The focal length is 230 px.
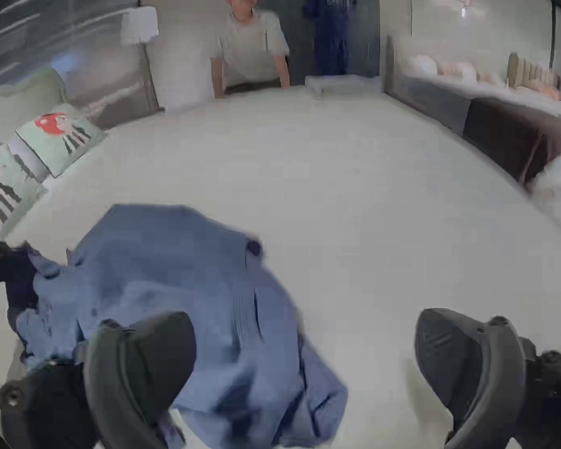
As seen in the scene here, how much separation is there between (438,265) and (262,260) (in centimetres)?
19.1

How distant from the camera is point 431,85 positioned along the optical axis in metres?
1.445

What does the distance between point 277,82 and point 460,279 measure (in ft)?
4.544

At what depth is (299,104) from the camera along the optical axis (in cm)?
67.9

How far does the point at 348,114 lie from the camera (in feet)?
1.846

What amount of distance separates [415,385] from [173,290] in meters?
0.240

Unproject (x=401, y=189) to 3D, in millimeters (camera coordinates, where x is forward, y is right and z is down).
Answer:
(301, 177, -51)

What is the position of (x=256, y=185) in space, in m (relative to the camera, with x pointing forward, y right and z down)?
(0.352, -0.038, -0.060)

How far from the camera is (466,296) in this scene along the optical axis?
169mm

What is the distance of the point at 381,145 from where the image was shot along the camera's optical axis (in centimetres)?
41.1

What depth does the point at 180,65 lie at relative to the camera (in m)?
2.029

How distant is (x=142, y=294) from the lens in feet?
0.718

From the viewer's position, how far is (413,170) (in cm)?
33.3

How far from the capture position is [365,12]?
1686mm

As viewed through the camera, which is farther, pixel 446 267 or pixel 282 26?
pixel 282 26

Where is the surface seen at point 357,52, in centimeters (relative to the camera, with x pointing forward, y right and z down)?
(204.0, 84.7, -199.9)

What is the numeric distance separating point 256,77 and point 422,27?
7.842 feet

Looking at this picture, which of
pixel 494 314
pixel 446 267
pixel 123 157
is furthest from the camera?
pixel 123 157

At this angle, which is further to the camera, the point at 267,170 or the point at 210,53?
the point at 210,53

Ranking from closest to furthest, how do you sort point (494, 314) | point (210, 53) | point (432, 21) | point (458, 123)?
1. point (494, 314)
2. point (210, 53)
3. point (458, 123)
4. point (432, 21)

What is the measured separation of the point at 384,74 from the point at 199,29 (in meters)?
2.262

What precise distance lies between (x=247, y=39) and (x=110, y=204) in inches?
46.26
